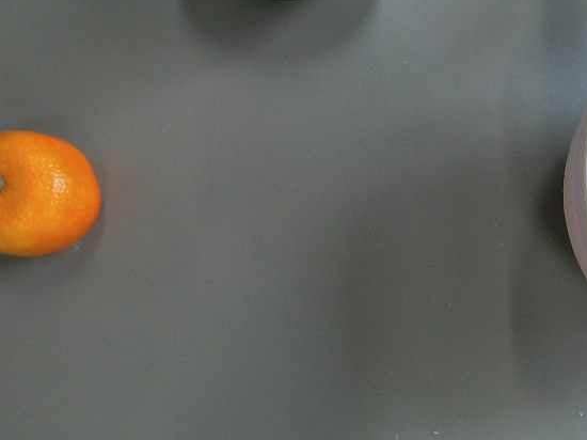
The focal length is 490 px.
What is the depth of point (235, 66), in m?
0.328
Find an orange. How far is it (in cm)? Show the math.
Position in the image: (45, 192)
Opposite edges: (51, 137), (51, 252)
Size in pixels = 252 - 137 = 115 px
Real size ≈ 6.6 cm
Distance from the camera = focal length * real size / size in pixels = 490 * 6.6 / 115 = 28.1 cm
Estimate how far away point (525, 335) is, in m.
0.299
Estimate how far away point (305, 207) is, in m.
0.313
